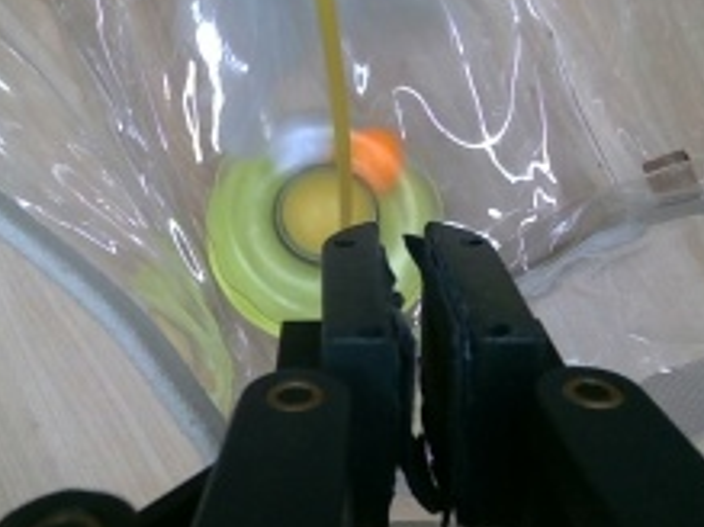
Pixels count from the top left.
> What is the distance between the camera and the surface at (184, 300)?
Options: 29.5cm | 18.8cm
29.5cm
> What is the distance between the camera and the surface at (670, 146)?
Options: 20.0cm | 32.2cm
32.2cm
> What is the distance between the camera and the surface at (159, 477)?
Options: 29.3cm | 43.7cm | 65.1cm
29.3cm
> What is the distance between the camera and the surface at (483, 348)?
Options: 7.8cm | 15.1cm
7.8cm
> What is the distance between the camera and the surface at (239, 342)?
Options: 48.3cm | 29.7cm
29.7cm
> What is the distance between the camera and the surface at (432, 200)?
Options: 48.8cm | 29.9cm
29.9cm
